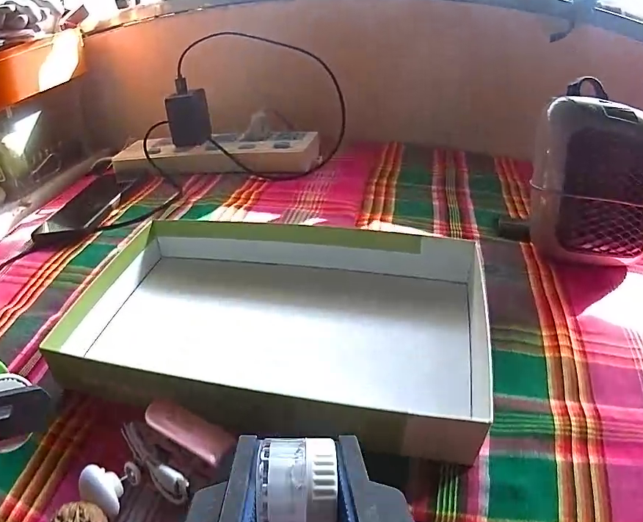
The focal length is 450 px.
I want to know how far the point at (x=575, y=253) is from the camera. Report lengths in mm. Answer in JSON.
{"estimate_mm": 320}

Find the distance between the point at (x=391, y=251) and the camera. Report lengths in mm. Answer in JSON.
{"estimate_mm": 308}

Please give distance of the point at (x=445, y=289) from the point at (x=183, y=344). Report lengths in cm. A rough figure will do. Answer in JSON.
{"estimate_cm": 18}

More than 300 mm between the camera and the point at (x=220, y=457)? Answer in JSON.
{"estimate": false}

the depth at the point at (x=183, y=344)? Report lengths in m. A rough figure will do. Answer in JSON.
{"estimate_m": 0.27}

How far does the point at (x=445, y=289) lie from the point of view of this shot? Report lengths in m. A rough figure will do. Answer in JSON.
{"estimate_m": 0.30}

